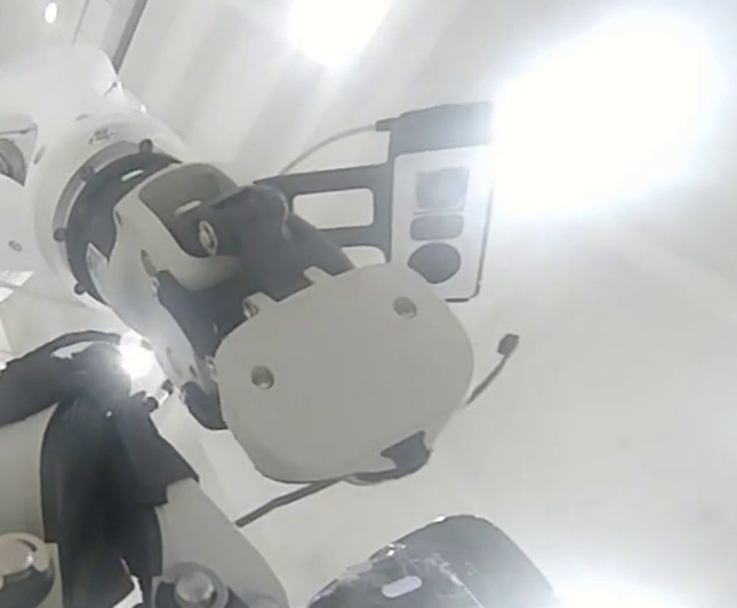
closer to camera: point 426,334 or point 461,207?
Point 426,334 is the nearer one.

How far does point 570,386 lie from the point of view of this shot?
Maybe 221.0 inches.

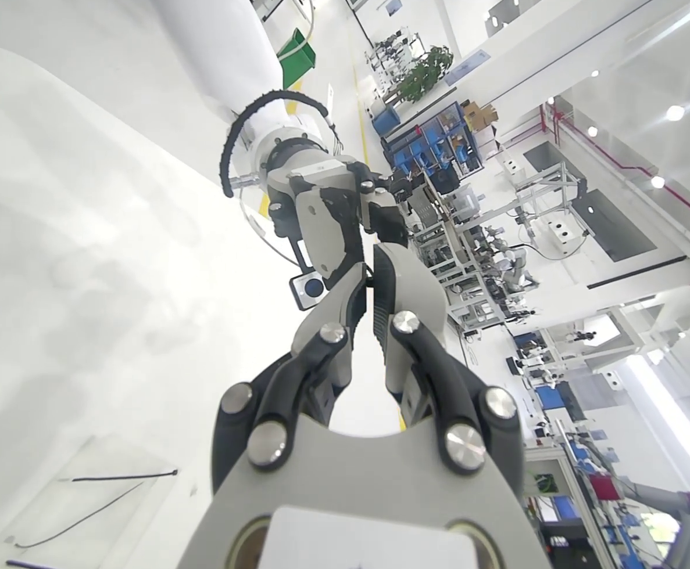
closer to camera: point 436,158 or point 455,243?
Point 455,243 is the nearer one.

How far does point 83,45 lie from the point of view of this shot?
Maybe 46.4 inches.

